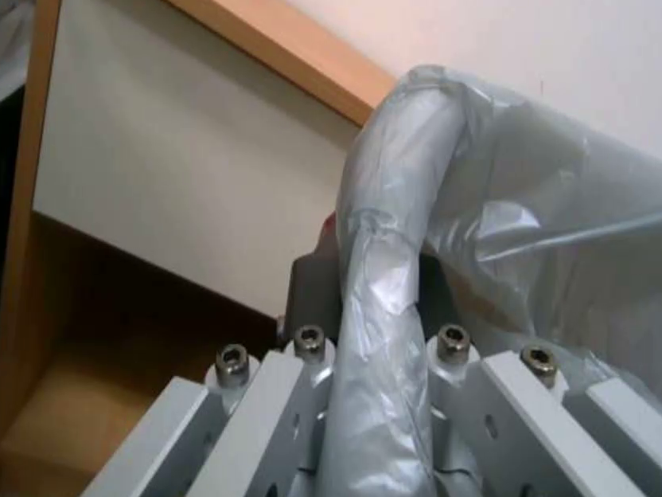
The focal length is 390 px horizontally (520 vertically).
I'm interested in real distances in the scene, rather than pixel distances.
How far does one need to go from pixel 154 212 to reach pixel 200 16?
110 mm

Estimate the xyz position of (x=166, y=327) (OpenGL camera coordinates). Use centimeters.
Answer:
(-23.7, -8.6, -55.5)

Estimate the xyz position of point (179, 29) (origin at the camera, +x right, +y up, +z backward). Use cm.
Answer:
(-9.2, 10.0, -23.1)

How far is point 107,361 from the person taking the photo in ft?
1.562

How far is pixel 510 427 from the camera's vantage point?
0.074 meters

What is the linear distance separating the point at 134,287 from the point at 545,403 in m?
0.600

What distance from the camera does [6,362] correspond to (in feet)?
1.074

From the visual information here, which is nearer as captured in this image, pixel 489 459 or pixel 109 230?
pixel 489 459

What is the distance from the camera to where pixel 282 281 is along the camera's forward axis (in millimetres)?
308

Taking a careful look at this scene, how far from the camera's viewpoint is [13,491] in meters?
0.391

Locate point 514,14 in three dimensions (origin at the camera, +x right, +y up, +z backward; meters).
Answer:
(0.276, 0.264, -0.580)

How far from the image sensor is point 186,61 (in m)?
0.239

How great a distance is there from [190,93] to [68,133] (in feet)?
0.272

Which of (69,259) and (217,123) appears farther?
(69,259)

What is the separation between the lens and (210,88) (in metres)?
0.247

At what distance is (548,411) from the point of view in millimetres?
72

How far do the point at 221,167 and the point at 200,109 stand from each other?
0.106 feet

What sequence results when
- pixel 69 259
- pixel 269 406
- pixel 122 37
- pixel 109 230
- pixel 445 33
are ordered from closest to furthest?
pixel 269 406, pixel 122 37, pixel 109 230, pixel 69 259, pixel 445 33

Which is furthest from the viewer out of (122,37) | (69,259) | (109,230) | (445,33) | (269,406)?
(445,33)

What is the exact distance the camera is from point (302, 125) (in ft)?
0.862

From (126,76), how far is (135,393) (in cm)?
33.3

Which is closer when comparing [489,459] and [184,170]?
[489,459]

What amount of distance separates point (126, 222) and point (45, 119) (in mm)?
69
